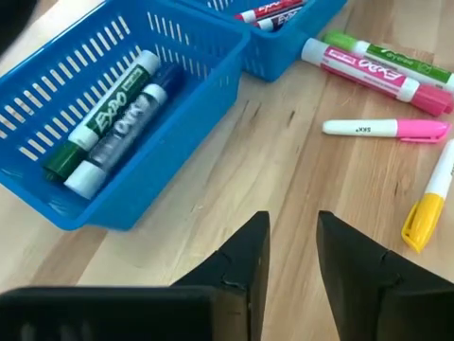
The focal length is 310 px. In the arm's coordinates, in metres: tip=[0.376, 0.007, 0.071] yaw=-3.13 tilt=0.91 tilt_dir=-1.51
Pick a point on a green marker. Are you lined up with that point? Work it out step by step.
Green marker: pixel (427, 74)
Spot straight below the gripper: (294, 279)
Error right in the image ≈ 0.106 m
Error up in the image ≈ 0.141 m
Image right, in the arm's axes = (cos(yaw), sin(yaw)) = (cos(-3.13), sin(-3.13)) = (-1.000, -0.012)
Image up, in the arm's axes = (-sin(yaw), cos(yaw)) = (0.012, -1.000)
Move = error right · image right + error up · image up = 0.106 · (-1.000, -0.012) + 0.141 · (0.012, -1.000) = (-0.104, -0.142) m
Goal = tip + move = (0.376, 0.007) + (-0.104, -0.142) = (0.272, -0.135) m
Length of the move = √((-0.104)² + (-0.142)²) = 0.176 m
Lined up (within 0.02 m)? 0.176 ≥ 0.02, so no
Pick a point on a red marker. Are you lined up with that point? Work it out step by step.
Red marker: pixel (274, 20)
Spot straight below the gripper: (294, 279)
Error right in the image ≈ -0.007 m
Error up in the image ≈ 0.219 m
Image right, in the arm's axes = (cos(yaw), sin(yaw)) = (cos(-3.13), sin(-3.13)) = (-1.000, -0.012)
Image up, in the arm's axes = (-sin(yaw), cos(yaw)) = (0.012, -1.000)
Move = error right · image right + error up · image up = -0.007 · (-1.000, -0.012) + 0.219 · (0.012, -1.000) = (0.010, -0.219) m
Goal = tip + move = (0.376, 0.007) + (0.010, -0.219) = (0.386, -0.212) m
Length of the move = √(0.010² + (-0.219)²) = 0.219 m
Lined up (within 0.02 m)? 0.219 ≥ 0.02, so no
